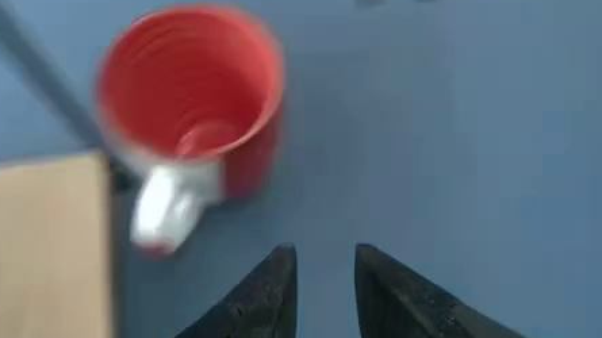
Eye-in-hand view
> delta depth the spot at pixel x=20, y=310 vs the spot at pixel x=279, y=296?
around 5.7 in
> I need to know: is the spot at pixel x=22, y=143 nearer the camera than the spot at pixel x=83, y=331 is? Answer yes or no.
no
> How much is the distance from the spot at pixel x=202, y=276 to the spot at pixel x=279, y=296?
around 8.3 in
